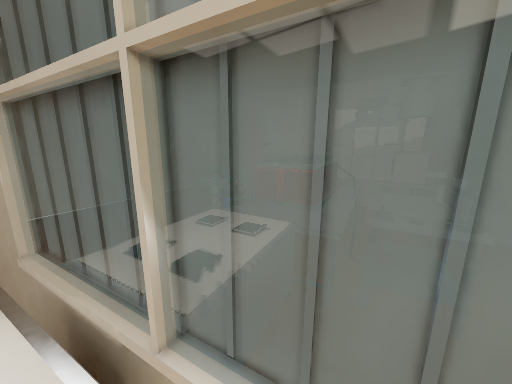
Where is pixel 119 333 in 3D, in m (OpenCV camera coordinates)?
(-0.482, 0.500, 0.757)

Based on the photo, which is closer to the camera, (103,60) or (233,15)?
(233,15)

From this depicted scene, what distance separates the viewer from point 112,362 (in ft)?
3.69

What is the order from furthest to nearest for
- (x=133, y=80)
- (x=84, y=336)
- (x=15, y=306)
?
(x=84, y=336), (x=15, y=306), (x=133, y=80)

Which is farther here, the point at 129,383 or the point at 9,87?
the point at 129,383

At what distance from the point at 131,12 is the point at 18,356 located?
3.803ft

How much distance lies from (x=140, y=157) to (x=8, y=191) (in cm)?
120.9

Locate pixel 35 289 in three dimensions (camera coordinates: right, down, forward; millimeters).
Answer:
(-1619, 716, 1573)

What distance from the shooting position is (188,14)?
39.7cm

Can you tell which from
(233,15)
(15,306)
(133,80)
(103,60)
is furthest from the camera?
(15,306)

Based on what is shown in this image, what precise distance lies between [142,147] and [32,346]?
0.92 metres

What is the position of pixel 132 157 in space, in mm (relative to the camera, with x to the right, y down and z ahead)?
(-321, -90, 556)

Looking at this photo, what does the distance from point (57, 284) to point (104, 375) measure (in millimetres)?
641

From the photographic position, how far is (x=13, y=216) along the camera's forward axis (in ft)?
3.89

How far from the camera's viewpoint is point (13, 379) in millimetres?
676

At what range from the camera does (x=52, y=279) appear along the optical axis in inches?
41.12

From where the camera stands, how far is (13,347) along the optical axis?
0.78m

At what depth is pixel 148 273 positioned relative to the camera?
0.62 meters

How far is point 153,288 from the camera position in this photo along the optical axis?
2.062 feet

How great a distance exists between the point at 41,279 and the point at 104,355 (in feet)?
1.71

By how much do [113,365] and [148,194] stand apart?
1.15 metres

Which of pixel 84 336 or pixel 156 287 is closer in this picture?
pixel 156 287

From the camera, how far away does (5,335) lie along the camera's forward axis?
83.2 centimetres
